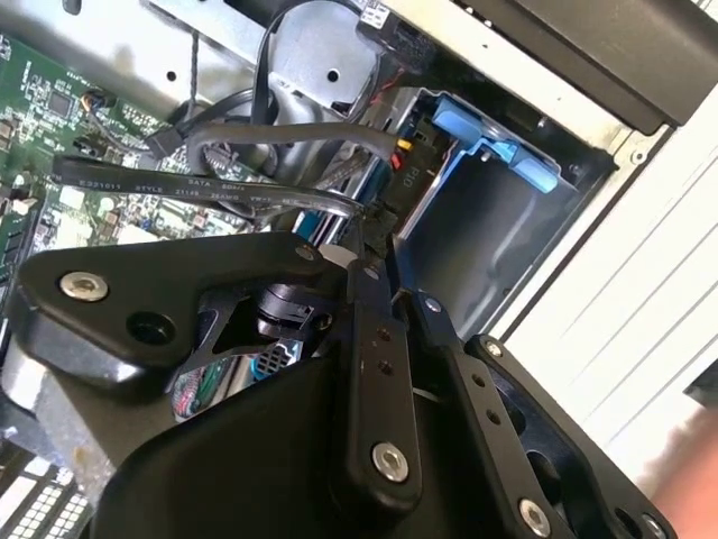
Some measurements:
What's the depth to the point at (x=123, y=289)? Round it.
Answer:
3 in.
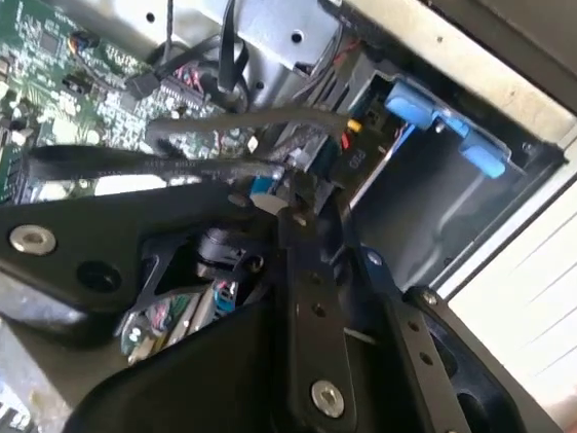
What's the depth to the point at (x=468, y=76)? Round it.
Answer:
5 in.
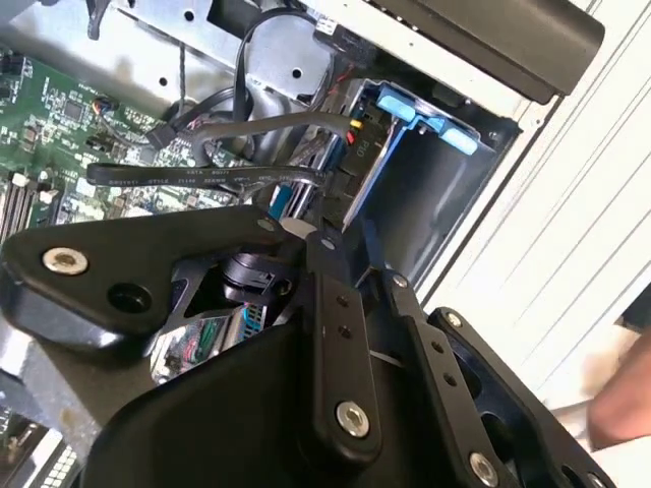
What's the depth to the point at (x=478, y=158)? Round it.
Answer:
8 in.
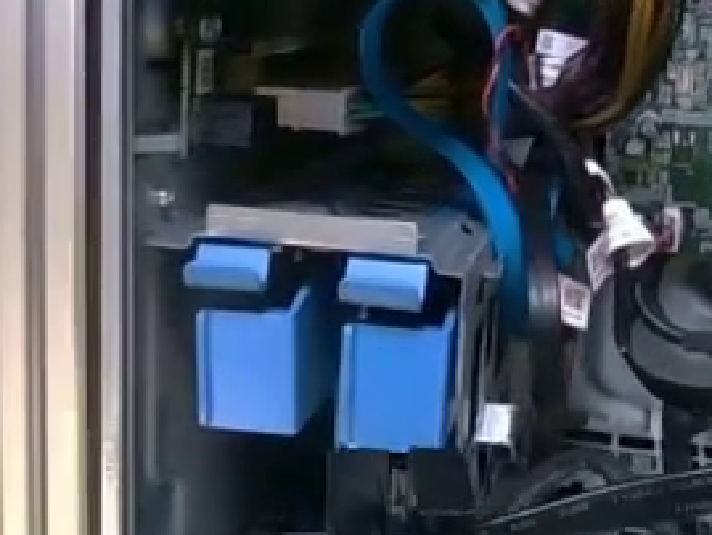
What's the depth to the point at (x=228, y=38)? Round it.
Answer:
9 in.
